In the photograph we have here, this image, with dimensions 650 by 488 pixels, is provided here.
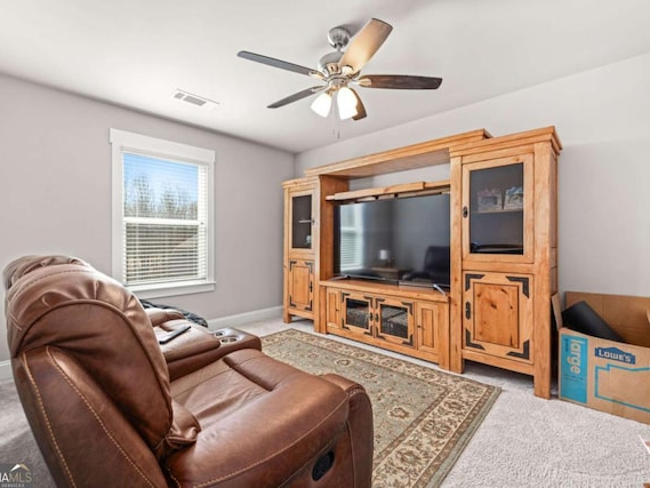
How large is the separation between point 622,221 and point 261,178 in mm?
3872

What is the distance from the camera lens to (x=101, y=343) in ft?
2.23

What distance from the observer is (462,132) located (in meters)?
3.27

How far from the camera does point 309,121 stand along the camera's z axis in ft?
12.0

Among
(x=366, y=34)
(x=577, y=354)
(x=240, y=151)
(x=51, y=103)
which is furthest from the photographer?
(x=240, y=151)

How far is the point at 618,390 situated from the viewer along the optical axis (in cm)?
203

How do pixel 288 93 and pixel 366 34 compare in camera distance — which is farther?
pixel 288 93

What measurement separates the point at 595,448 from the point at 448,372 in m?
1.08

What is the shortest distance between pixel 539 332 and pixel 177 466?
8.06ft

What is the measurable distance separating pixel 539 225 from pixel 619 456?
139cm

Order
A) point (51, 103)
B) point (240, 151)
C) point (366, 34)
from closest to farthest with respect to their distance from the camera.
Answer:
1. point (366, 34)
2. point (51, 103)
3. point (240, 151)

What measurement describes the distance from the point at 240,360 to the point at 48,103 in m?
2.96

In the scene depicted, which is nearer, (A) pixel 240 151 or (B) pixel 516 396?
(B) pixel 516 396

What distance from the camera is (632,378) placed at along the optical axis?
1.99m

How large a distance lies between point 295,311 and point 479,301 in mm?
2345

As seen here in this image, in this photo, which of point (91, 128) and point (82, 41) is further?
point (91, 128)

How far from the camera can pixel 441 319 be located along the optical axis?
2.80 m

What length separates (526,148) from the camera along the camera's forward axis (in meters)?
2.36

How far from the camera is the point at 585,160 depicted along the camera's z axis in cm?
261

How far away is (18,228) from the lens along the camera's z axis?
106 inches

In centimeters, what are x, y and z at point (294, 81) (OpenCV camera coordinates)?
(-26, -139, 273)

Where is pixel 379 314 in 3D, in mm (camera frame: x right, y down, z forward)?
(558, 720, 3249)

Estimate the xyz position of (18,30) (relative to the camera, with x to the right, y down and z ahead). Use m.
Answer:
(-1.98, -1.38, 2.07)
